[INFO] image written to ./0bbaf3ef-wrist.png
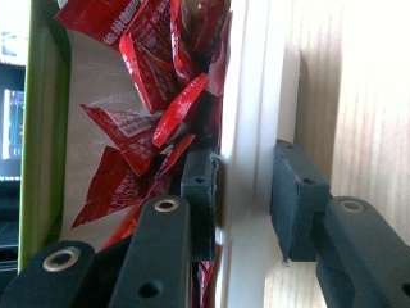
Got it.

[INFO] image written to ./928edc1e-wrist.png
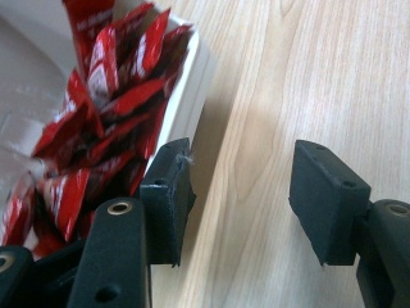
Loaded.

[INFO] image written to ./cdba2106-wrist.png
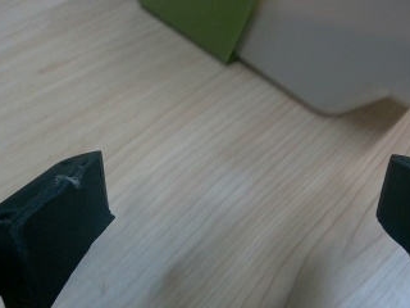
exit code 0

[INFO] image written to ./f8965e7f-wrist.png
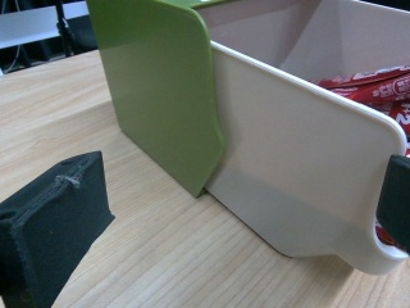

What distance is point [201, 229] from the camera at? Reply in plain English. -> Roughly 18.8 cm from the viewpoint.
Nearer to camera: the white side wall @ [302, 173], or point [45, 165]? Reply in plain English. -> That's the white side wall @ [302, 173].
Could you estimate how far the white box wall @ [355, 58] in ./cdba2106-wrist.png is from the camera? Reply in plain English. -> Roughly 12.1 cm from the viewpoint.
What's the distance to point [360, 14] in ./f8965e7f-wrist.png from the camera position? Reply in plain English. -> Roughly 19.0 cm from the viewpoint.
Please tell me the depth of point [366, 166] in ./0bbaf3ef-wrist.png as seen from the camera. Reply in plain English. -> About 11.1 cm.
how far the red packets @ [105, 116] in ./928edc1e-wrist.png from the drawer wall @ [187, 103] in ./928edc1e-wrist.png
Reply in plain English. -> 3.8 cm or so.
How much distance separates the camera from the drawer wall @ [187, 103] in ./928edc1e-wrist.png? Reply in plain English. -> 13.3 cm.
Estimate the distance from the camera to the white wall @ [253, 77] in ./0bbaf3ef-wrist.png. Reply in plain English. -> I'd estimate 8.5 cm.
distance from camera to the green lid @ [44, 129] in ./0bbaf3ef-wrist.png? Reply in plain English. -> Estimated at 13.8 cm.
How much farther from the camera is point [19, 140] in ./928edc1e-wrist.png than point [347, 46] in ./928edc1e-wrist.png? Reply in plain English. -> Around 6.4 cm, I think.
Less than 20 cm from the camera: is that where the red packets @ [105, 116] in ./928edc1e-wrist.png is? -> Yes.
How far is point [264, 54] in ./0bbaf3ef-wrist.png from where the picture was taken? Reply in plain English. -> About 8.6 cm from the camera.
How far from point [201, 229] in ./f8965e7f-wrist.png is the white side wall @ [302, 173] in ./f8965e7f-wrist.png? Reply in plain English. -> The distance is about 9.8 cm.
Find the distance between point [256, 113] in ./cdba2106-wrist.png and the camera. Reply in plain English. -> The depth is 16.8 cm.
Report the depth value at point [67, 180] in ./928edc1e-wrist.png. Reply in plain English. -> Its depth is about 11.8 cm.
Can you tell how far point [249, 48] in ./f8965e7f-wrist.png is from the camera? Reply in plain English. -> Approximately 20.8 cm.
